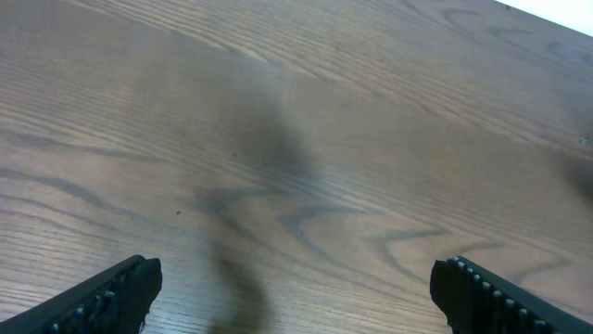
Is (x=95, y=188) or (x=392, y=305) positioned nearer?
(x=95, y=188)

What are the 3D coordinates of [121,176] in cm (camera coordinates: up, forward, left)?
(-1.0, 32.5, 19.3)

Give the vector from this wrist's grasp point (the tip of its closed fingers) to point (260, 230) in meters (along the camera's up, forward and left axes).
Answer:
(-0.037, 0.243, 0.042)

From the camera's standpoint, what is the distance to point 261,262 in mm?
326

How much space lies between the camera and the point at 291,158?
14.95 inches

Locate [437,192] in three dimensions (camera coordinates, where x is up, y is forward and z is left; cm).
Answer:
(-3.4, 41.1, -19.0)

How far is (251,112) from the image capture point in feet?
1.28

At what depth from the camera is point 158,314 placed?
28.7 centimetres

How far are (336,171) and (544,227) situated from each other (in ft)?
1.05

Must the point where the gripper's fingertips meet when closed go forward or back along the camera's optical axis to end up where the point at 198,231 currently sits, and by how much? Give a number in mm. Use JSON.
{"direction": "forward", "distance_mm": 228}

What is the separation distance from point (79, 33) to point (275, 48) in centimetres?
25.2

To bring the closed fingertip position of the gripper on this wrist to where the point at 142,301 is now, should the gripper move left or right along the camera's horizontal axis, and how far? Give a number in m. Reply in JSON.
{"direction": "left", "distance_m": 0.046}

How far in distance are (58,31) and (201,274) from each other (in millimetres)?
350

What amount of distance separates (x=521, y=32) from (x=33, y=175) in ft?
2.70

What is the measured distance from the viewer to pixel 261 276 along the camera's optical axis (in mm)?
321

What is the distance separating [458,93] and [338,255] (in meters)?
0.34

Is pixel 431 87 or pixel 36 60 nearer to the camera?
pixel 36 60

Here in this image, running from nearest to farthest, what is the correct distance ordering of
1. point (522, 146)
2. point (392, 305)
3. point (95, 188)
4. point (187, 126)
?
point (95, 188)
point (392, 305)
point (187, 126)
point (522, 146)

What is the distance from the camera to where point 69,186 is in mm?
309

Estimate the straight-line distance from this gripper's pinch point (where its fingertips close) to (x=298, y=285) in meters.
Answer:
0.25

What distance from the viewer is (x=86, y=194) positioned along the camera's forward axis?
311 millimetres

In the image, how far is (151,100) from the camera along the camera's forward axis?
36.6cm

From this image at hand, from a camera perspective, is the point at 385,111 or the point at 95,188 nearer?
the point at 95,188

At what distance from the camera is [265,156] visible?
373mm

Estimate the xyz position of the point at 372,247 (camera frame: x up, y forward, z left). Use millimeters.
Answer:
(-95, 360, -88)

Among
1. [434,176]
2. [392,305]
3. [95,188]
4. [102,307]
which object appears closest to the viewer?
[102,307]

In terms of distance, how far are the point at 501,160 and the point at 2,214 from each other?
62.5 cm
